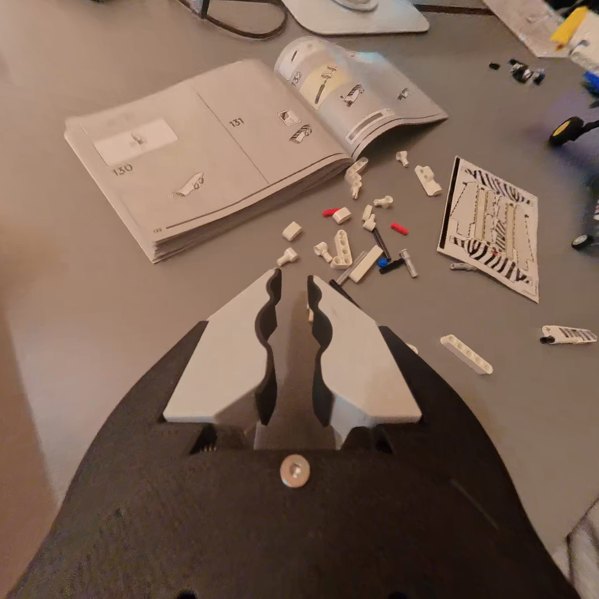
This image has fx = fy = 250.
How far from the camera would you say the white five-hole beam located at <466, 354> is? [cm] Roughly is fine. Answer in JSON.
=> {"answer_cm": 19}
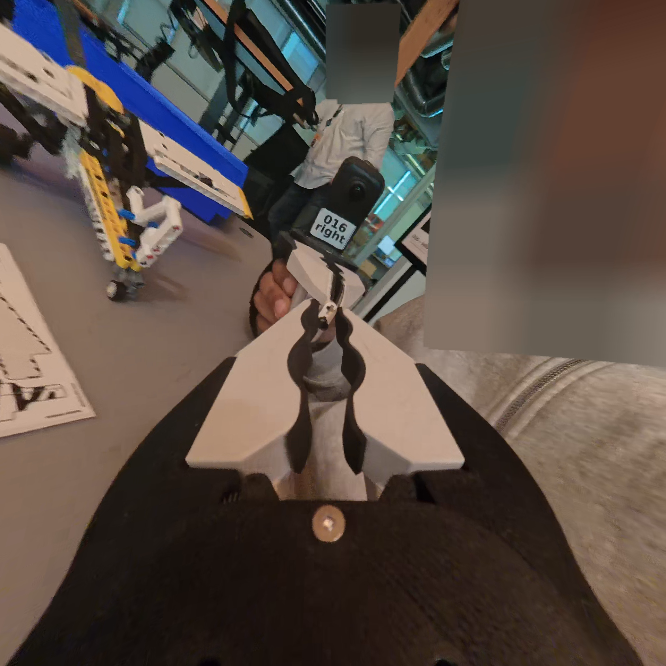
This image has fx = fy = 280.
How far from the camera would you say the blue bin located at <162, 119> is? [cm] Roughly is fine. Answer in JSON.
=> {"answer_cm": 38}
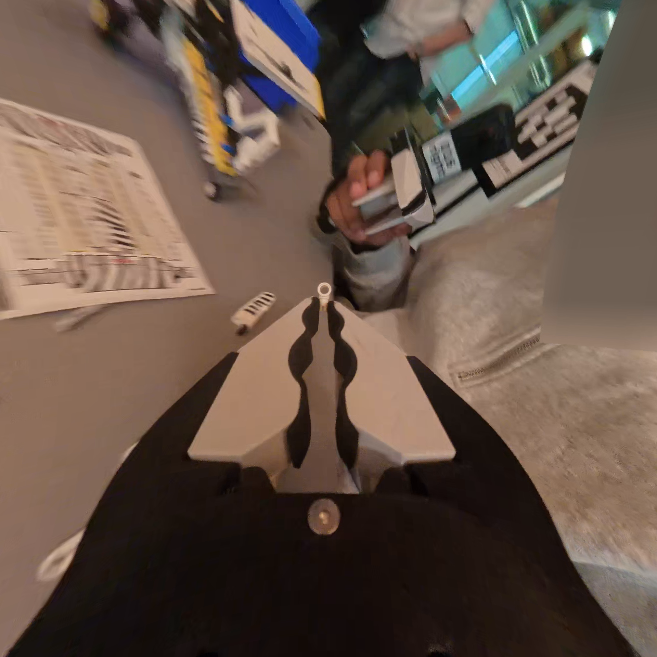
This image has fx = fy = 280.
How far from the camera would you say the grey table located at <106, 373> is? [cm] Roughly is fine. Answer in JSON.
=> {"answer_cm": 14}
